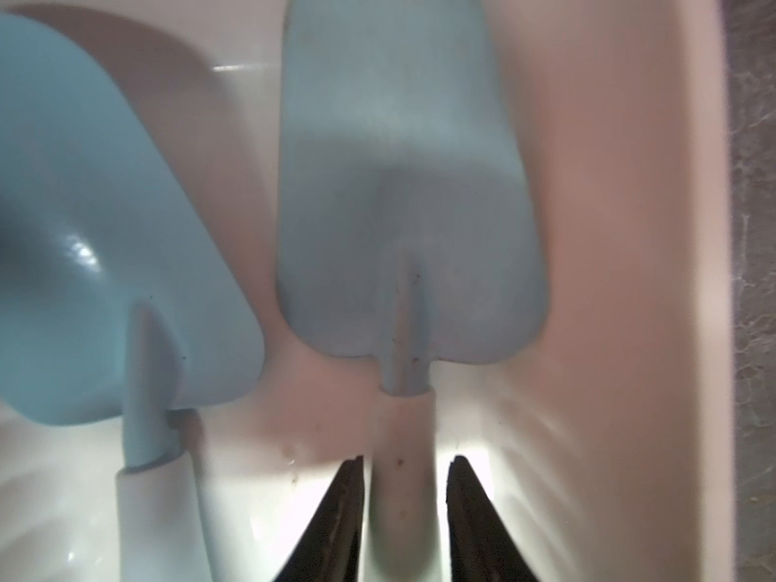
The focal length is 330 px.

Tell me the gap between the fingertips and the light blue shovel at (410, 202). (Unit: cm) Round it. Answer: 7 cm.
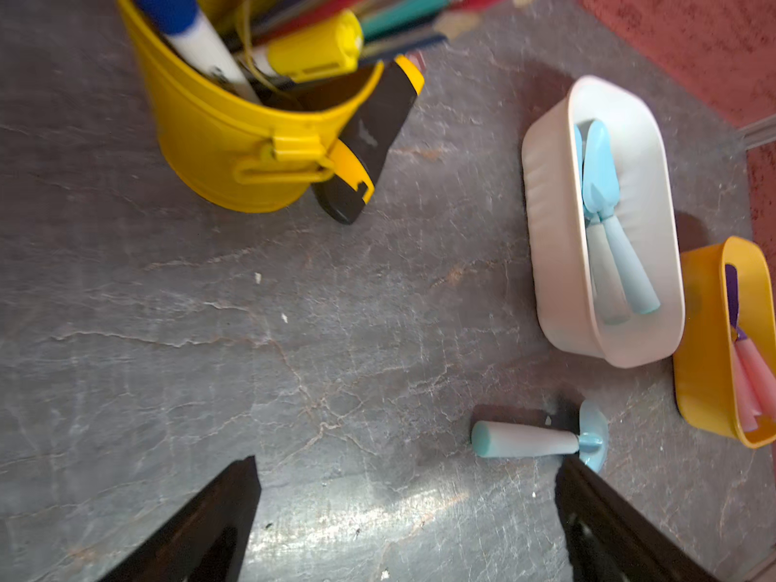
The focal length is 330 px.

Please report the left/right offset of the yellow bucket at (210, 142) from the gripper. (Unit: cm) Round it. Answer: Left by 8 cm.
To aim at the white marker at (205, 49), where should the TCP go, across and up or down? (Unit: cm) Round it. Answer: Left by 7 cm, then up by 11 cm.
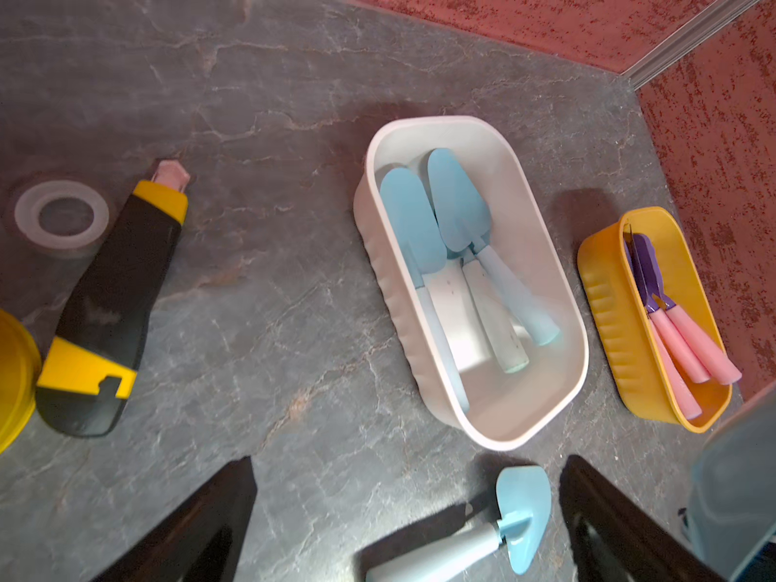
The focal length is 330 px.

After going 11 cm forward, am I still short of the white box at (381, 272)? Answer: Yes.
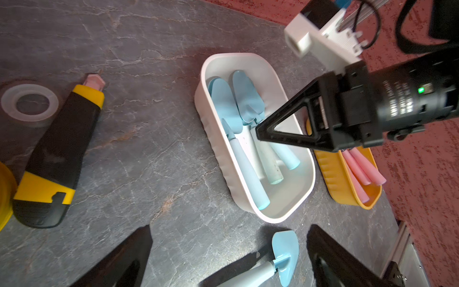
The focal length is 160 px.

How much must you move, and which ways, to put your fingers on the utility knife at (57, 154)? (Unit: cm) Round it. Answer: Left by 17 cm, then up by 1 cm, then forward by 8 cm.
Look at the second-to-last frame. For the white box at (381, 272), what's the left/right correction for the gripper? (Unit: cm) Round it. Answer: Left by 2 cm.
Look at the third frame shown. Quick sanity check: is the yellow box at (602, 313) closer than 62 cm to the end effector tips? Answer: Yes.
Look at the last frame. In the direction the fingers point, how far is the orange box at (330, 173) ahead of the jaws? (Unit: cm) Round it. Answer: 25 cm.
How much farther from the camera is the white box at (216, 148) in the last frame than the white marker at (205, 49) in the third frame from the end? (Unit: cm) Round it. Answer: 14 cm.
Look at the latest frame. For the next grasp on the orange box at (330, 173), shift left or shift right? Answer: Right.
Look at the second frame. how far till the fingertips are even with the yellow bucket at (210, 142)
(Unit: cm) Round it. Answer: 8 cm.
